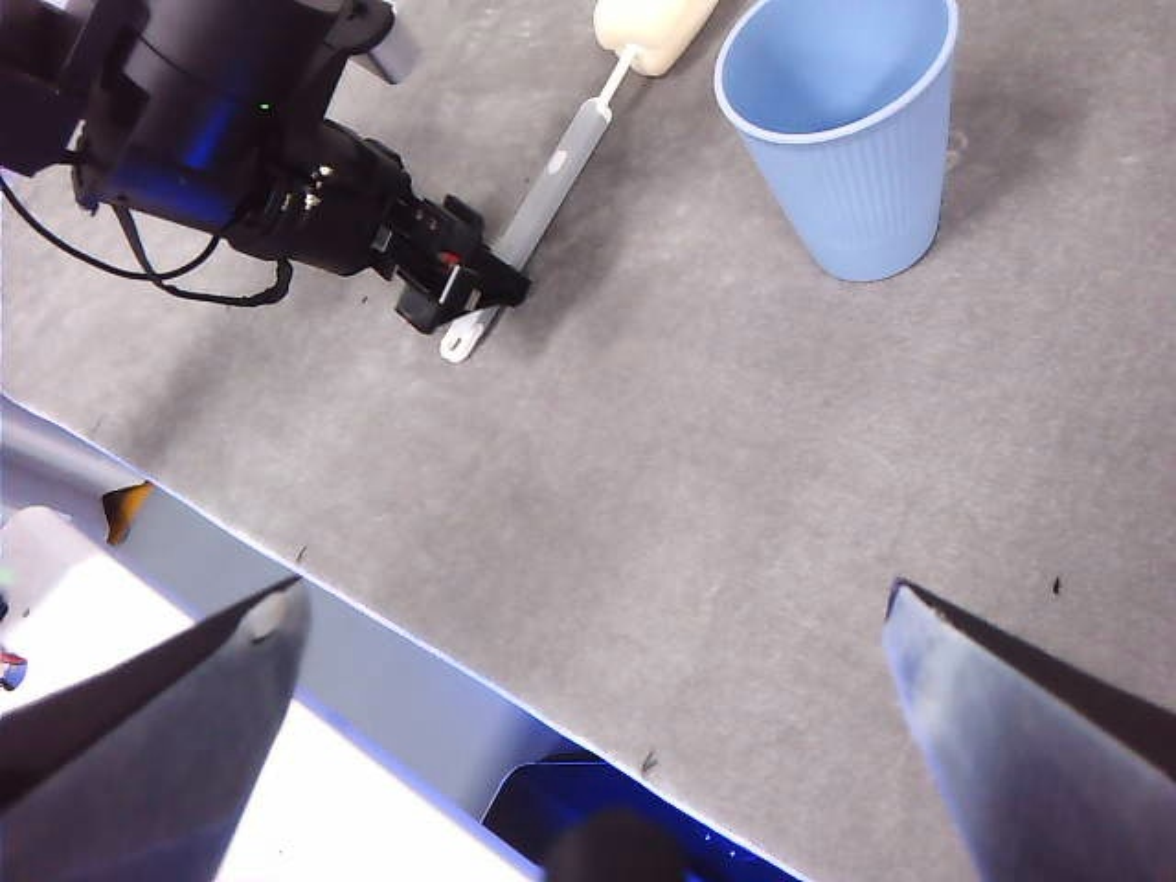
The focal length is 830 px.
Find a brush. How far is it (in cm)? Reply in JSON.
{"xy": [561, 166], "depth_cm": 46.0}
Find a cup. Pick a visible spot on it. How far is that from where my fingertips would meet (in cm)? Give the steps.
Where the fingertips would meet: at (602, 598), depth ~ 13.4 cm
Cup: at (844, 129), depth ~ 27.3 cm
Forward = object depth - fingertip depth = 27.3 - 13.4 = 13.9 cm
Right of the fingertips ~ 7.9 cm
Down from the fingertips ~ -12.7 cm
Distance = sqrt(forward**2 + right**2 + down**2) = sqrt(13.9**2 + 7.9**2 + (-12.7)**2) = 20.4 cm
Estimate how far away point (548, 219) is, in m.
0.458
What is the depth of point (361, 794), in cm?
36.4
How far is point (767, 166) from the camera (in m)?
0.306
